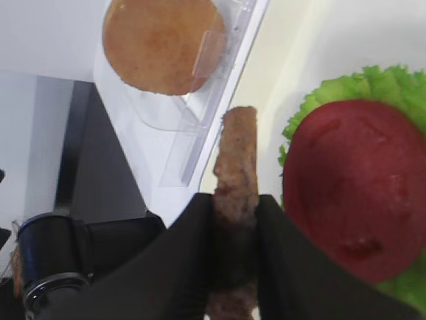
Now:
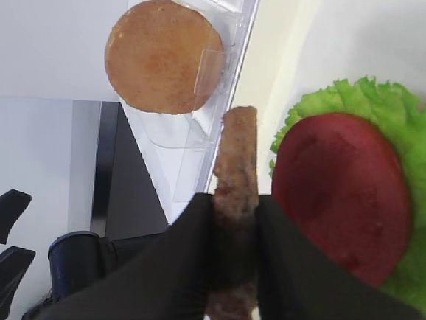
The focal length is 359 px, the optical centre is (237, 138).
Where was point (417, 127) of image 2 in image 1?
out of view
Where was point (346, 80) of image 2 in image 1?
[376, 67]
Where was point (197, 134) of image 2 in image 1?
[190, 118]
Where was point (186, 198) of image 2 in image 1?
[170, 183]
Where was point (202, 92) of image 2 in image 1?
[200, 74]
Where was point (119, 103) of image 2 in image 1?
[93, 83]
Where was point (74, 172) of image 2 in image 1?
[34, 154]
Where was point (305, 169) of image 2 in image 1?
[323, 155]
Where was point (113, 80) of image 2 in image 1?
[110, 53]
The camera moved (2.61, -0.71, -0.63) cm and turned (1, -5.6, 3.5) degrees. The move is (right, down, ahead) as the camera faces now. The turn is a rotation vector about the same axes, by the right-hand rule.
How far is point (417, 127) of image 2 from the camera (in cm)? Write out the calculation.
Same point in image 1: out of view, so can't triangulate
Depth ≈ 13.4 cm
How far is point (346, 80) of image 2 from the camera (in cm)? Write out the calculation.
Same point in image 1: (376, 67)
Lens distortion: small
Corrected for the turn = (376, 67) rotated by (-1, 5.6, -3.5) degrees = (413, 61)
Disparity in x = 413 − 346 = 67 px
Pixels from centre = 413 − 237 = 176 px
Depth = (focal length × move right − pixels from centre × move ahead) / disparity = (359 × 2.61 − 176 × (-0.63)) / 67 = (936.99 − (-110.88)) / 67 = 1047.87 / 67 = 15.6 cm
